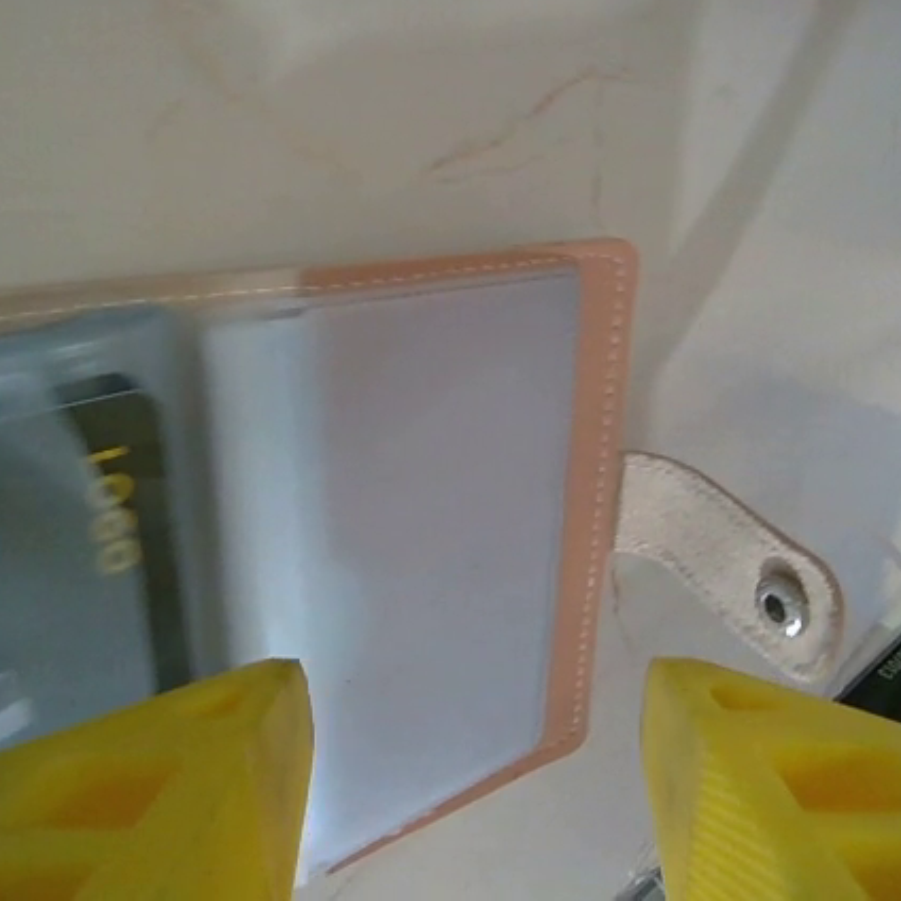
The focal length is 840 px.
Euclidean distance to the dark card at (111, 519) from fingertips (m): 0.045
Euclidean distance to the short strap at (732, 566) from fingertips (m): 0.066
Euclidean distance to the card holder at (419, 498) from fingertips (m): 0.039
